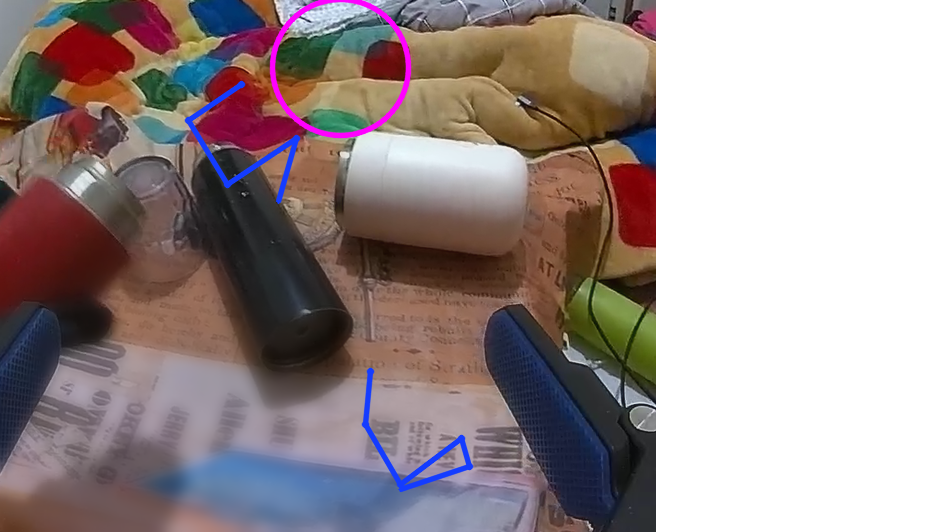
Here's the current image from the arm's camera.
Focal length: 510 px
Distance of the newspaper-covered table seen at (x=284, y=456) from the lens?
0.303 m
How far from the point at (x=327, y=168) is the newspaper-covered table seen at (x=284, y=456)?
0.385 m
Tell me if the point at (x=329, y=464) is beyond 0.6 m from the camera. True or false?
False
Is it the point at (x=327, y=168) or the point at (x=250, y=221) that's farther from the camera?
The point at (x=327, y=168)
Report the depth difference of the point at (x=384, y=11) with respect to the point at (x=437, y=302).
0.455 m
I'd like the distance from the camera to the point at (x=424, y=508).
0.273 m
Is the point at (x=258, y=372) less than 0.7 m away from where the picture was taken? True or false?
True
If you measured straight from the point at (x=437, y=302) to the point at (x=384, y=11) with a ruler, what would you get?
0.663 m
